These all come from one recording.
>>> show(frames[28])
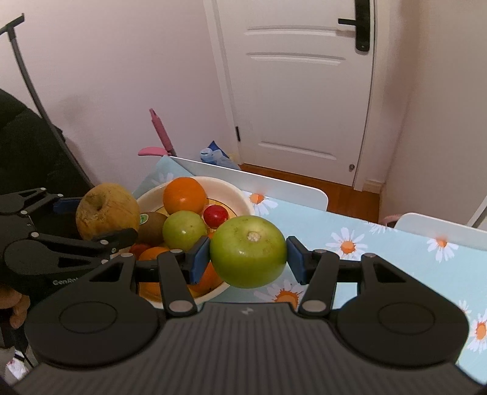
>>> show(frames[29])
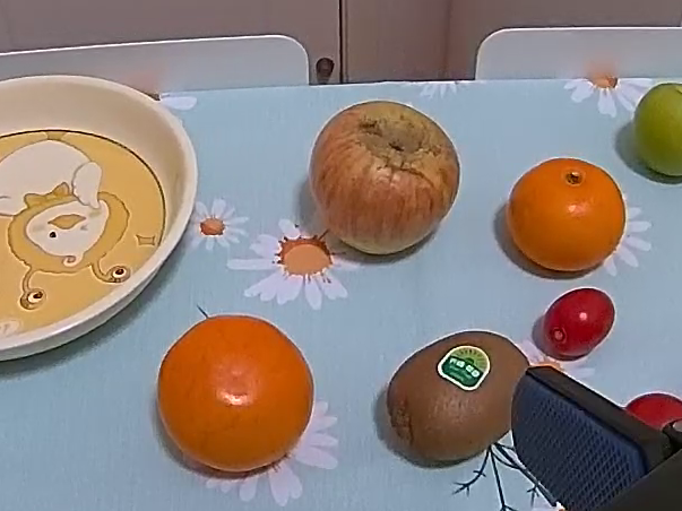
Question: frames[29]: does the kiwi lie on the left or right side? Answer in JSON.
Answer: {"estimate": "right"}

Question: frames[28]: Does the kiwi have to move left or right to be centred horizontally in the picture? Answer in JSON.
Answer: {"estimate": "right"}

